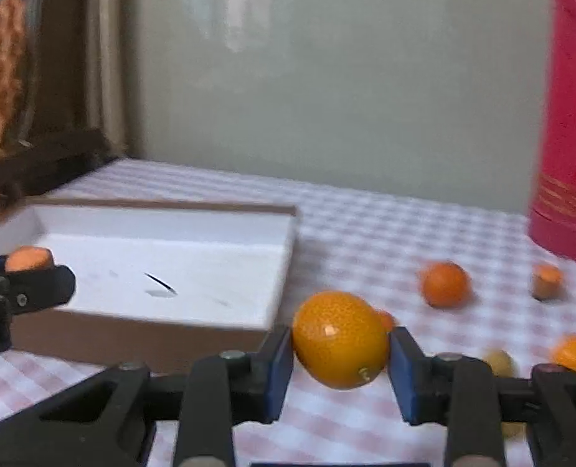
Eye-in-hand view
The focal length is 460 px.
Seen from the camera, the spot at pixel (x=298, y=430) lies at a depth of 254 mm.
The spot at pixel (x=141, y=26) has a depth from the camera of 769 mm.
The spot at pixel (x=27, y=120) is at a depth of 699 mm.
